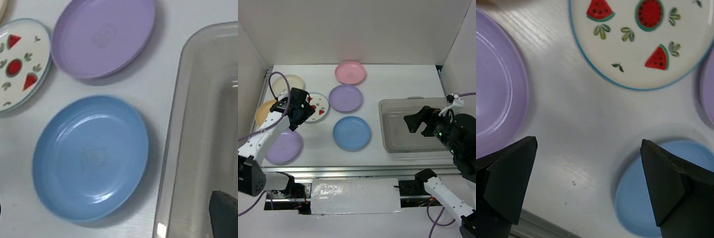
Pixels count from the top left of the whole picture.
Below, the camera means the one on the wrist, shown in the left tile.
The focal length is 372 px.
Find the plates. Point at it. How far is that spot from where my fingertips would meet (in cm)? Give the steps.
Where the fingertips would meet: at (102, 199), depth ≈ 14.9 cm
Plates: at (90, 157), depth ≈ 57.4 cm
Forward = object depth - fingertip depth = 57.4 - 14.9 = 42.5 cm
Right of the fingertips ≈ -3.5 cm
Down from the fingertips ≈ -1.0 cm
Distance = sqrt(forward^2 + right^2 + down^2) = sqrt(42.5^2 + (-3.5)^2 + (-1.0)^2) = 42.7 cm
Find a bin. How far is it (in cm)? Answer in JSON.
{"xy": [203, 116], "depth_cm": 48.4}
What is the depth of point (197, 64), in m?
0.460
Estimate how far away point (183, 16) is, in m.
0.587
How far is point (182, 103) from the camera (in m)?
0.444
